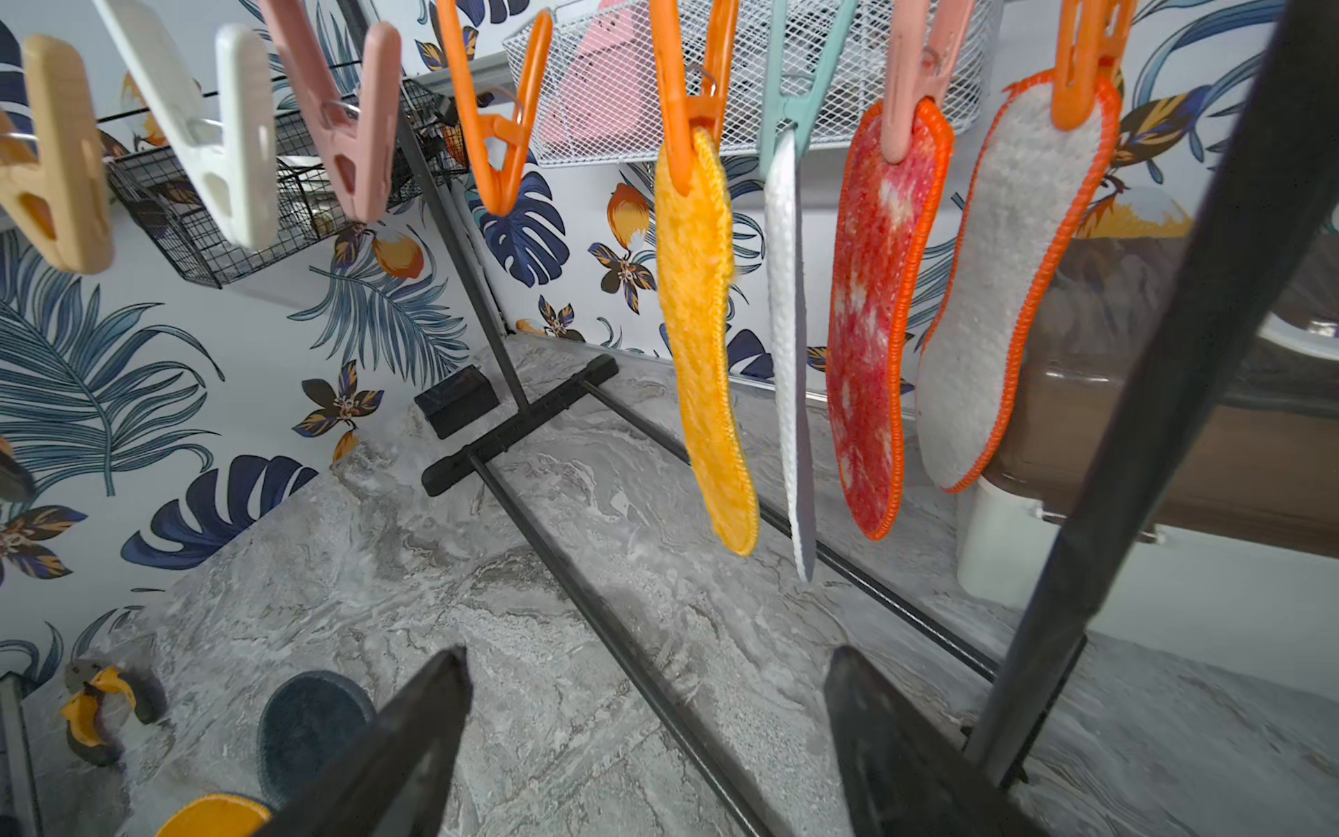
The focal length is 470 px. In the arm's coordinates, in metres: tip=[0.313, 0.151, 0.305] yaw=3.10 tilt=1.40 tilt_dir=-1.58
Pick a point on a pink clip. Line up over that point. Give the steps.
Pink clip: pixel (356, 144)
Where the gripper would land: below the picture
Gap right in the picture ≈ -0.072 m
Gap up in the picture ≈ 0.105 m
Picture right, in the arm's axes = (cos(yaw), sin(yaw)) = (cos(3.10), sin(3.10)) = (-0.999, 0.042)
Picture up, in the arm's axes = (-sin(yaw), cos(yaw)) = (-0.042, -0.999)
Move = gap right · picture right + gap up · picture up = -0.072 · (-0.999, 0.042) + 0.105 · (-0.042, -0.999) = (0.068, -0.108) m
New position = tip + move = (0.313, 0.151) + (0.068, -0.108) = (0.381, 0.043) m
Distance to move = √(0.068² + (-0.108)²) = 0.128 m
Lined up before the move (within 0.02 m)? 0.128 ≥ 0.02, so no
